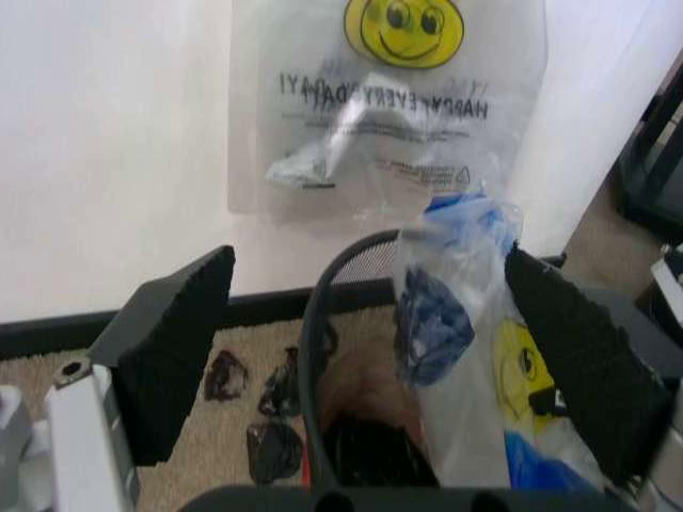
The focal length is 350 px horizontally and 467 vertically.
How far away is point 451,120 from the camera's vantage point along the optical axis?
0.401 meters

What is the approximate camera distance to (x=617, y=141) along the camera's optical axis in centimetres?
61.2

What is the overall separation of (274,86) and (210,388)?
334 mm

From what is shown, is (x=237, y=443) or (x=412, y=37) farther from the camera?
(x=237, y=443)

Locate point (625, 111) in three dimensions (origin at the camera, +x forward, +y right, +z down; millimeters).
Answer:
(577, 478, -181)

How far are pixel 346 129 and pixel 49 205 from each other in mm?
332

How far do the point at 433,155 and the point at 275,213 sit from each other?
19.4 cm

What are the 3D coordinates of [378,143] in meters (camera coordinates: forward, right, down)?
(0.397, 0.045, -0.097)

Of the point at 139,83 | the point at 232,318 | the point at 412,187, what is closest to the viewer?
the point at 139,83

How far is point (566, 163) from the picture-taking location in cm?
59.7

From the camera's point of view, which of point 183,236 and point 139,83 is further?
point 183,236

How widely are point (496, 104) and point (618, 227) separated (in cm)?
82.9

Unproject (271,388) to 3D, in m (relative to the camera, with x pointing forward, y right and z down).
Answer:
(0.513, -0.099, 0.146)

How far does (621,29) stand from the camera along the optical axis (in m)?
0.485

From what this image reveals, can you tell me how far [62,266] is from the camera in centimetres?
42.1

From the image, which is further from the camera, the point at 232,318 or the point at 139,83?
the point at 232,318

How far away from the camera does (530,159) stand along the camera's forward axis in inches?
22.25

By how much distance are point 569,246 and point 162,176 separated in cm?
90.5

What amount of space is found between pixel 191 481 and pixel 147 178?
27.7 centimetres

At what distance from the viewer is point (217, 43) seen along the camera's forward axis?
34.6 cm

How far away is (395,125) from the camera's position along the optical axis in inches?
15.42

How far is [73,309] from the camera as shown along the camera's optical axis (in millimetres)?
457

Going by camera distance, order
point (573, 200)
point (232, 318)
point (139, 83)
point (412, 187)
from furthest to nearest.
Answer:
point (573, 200) → point (232, 318) → point (412, 187) → point (139, 83)
